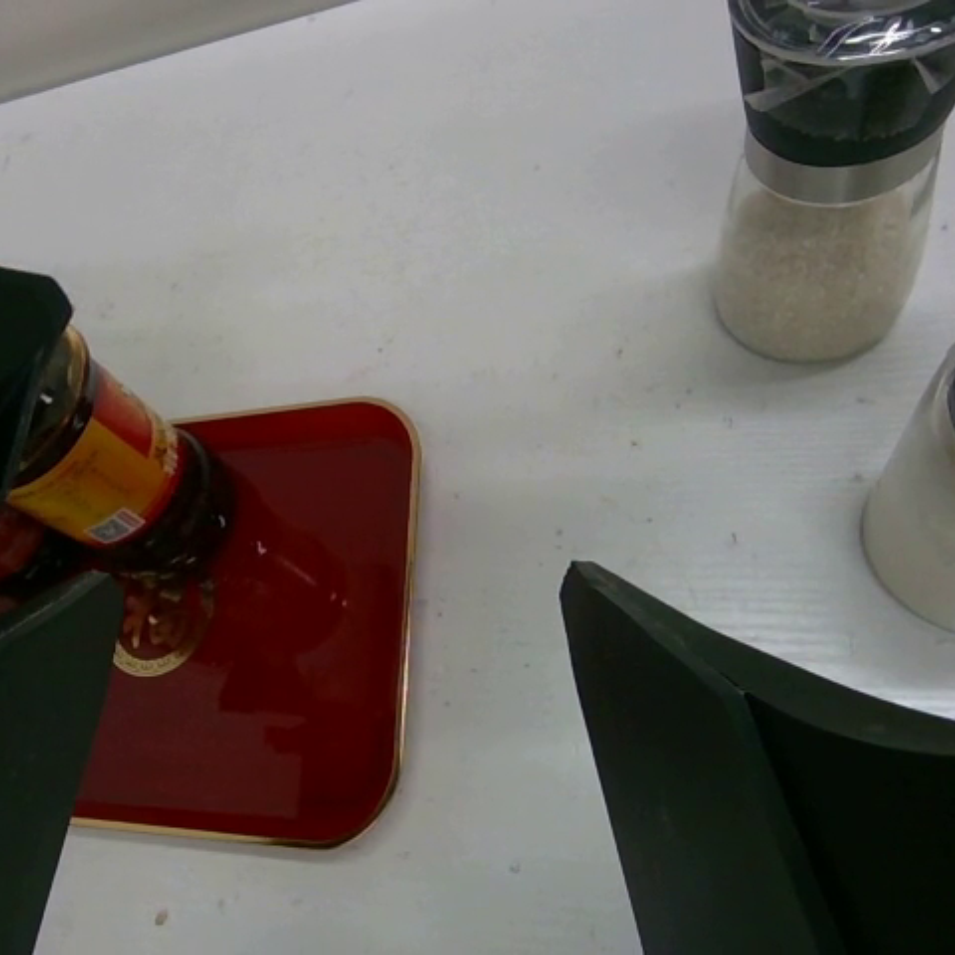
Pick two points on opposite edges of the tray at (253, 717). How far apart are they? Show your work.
Physical size ≈ 16.8 cm
Opposite edges: (232, 838), (275, 410)
Size in pixels = √((275 − 232)² + (838 − 410)²) = 430 px
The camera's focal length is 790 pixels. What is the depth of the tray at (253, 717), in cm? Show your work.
Distance = focal length × physical size ÷ size in pixels = 790 × 16.8 ÷ 430 = 30.9 cm
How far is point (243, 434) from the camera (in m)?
0.345
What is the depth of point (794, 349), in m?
0.271
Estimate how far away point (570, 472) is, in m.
0.293
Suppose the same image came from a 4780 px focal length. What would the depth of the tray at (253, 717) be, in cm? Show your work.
Distance = focal length × physical size ÷ size in pixels = 4780 × 16.8 ÷ 430 = 186.8 cm
